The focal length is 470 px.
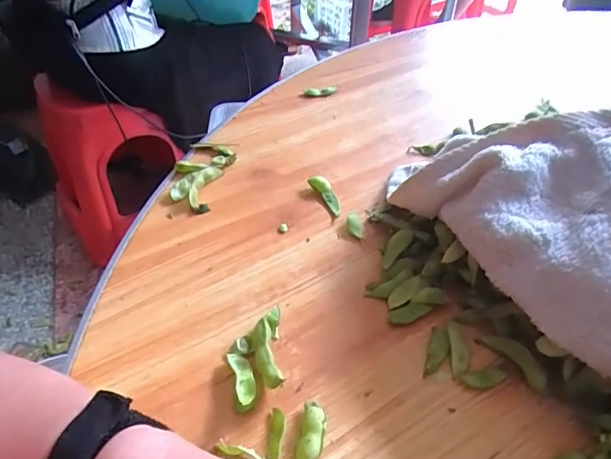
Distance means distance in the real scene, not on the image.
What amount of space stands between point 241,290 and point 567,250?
21.3cm

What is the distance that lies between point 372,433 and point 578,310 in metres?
0.13

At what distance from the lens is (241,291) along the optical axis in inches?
13.67

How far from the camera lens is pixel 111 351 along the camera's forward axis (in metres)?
0.31

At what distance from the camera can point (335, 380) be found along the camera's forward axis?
0.975 feet

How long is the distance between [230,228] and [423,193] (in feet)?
0.52

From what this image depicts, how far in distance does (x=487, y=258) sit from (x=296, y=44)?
212.1cm

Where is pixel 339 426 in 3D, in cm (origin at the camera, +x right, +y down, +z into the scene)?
(2.0, 11.5, 27.6)

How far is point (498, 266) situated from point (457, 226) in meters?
0.04

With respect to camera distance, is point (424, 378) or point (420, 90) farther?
point (420, 90)

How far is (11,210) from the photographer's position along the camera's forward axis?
1556 millimetres

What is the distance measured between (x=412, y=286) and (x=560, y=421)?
0.12 m

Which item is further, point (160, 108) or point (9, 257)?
point (9, 257)

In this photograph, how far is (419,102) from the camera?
0.54 metres

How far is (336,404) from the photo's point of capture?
28.6 centimetres

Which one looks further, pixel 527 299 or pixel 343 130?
pixel 343 130

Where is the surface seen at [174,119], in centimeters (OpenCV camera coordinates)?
(-34.9, -29.3, 125.9)

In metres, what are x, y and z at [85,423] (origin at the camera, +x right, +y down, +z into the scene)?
(-0.097, 0.085, 0.207)

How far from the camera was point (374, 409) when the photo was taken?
0.28 meters

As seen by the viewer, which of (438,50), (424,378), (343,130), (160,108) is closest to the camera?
(424,378)

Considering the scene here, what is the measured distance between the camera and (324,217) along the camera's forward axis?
1.326ft

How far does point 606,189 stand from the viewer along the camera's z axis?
0.896 ft

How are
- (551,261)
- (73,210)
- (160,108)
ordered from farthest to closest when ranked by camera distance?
1. (73,210)
2. (160,108)
3. (551,261)
